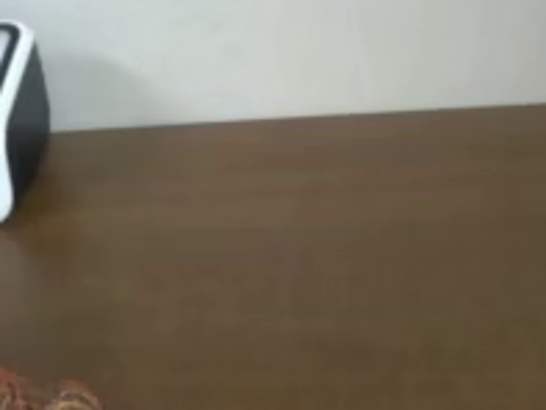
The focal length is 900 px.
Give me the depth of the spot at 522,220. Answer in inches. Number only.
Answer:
18.9
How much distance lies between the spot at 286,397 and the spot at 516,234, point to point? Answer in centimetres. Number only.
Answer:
16.9
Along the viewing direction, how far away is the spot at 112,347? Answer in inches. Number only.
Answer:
16.2
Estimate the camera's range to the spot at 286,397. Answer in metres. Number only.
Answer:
0.369
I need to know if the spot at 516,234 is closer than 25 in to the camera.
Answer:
yes
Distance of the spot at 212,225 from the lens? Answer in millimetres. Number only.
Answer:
507
